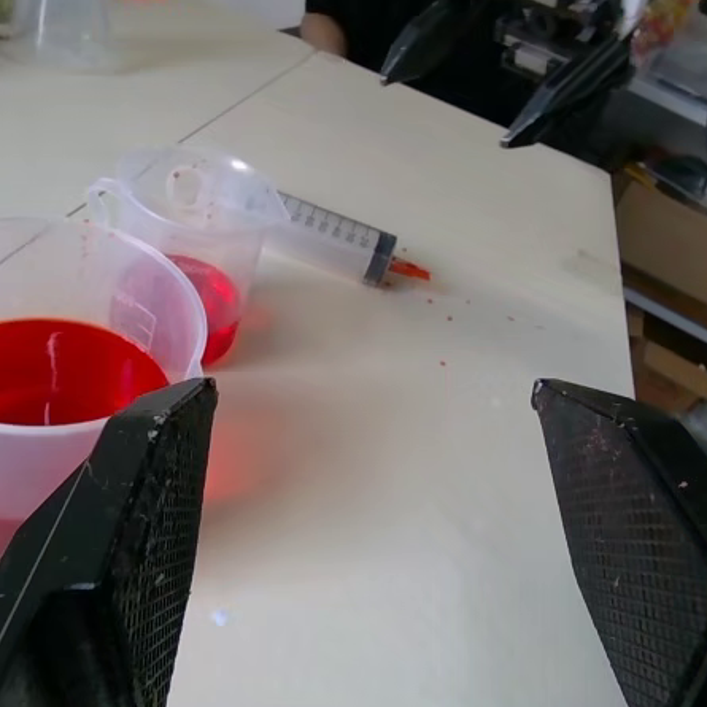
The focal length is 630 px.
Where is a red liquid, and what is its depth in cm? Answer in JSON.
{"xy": [220, 297], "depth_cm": 30.8}
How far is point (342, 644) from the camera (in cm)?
24.1
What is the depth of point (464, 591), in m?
0.274
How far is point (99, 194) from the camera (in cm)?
30.0
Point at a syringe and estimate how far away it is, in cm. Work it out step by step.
Pixel: (320, 235)
Endpoints: (342, 272), (360, 223)
Apparent span = √((360 − 342)² + (272 − 223)²) = 52 px
Physical span ≈ 3.6 cm
Depth = focal length × physical span / apparent span = 630 × 3.6 / 52 = 43.6 cm
